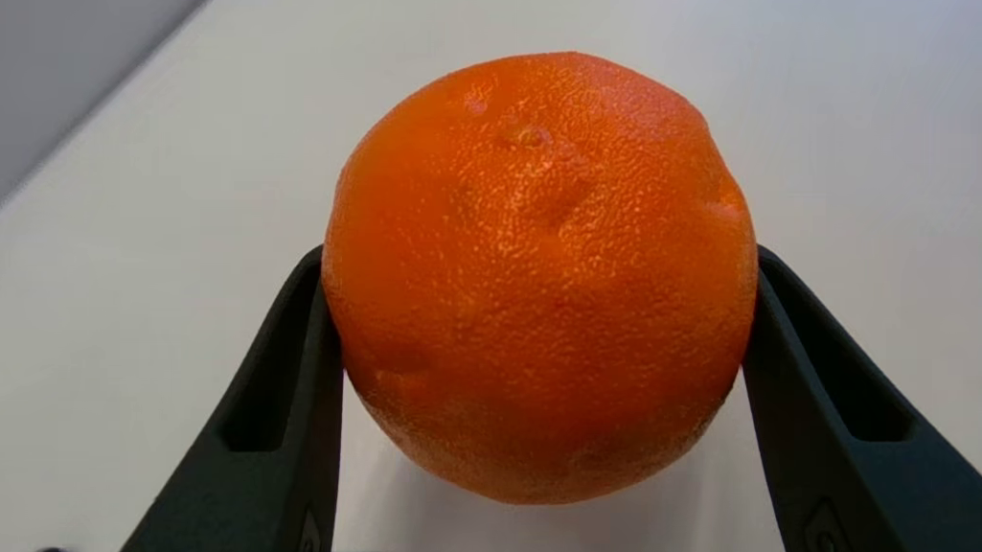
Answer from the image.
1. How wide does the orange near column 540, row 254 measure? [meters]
It's about 0.064 meters across.
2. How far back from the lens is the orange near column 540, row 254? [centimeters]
The orange near column 540, row 254 sits about 7.7 centimeters away.
